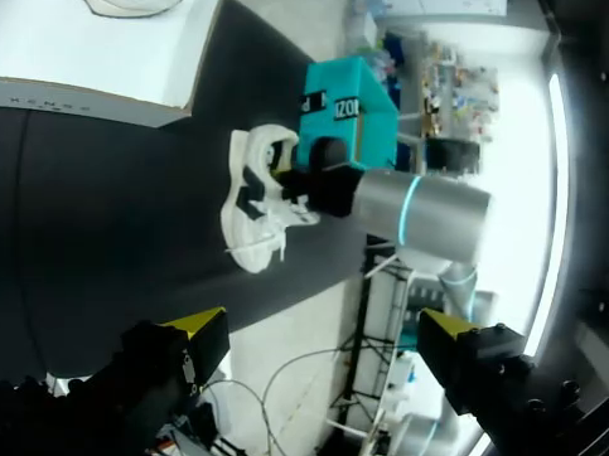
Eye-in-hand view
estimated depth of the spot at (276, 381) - 2.08 m.
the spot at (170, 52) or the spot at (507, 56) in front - The spot at (170, 52).
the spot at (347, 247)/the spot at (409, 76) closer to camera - The spot at (347, 247).
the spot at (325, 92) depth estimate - 0.60 m.
